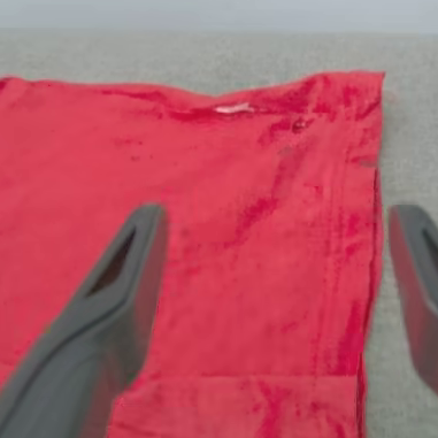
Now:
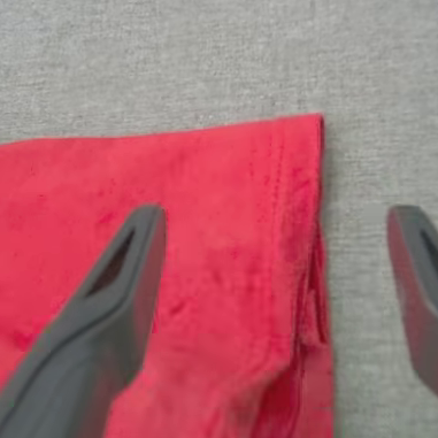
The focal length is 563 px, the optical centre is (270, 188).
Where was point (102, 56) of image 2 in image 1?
hidden
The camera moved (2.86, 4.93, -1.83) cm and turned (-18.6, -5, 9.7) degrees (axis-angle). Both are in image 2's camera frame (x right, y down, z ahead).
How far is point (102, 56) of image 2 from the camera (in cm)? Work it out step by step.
Match in image 1: hidden, so can't triangulate
Depth by eye ≈ 22.5 cm
